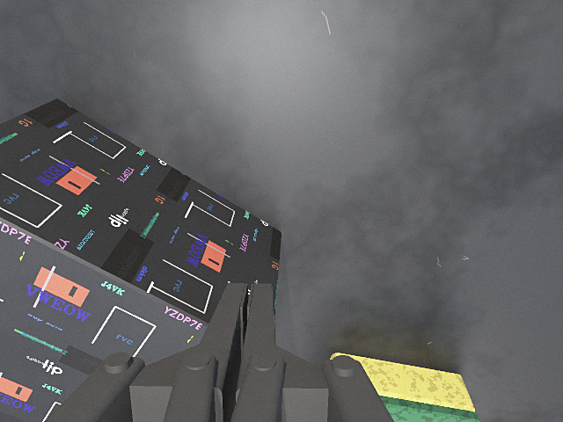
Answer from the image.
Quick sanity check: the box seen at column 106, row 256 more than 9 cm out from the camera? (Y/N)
Y
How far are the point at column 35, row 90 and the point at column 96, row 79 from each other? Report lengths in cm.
2.6 cm
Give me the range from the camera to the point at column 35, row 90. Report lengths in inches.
6.6 in
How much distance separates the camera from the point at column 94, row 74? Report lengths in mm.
165 mm
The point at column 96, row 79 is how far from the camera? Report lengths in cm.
16.5 cm
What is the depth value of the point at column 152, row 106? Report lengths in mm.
170 mm
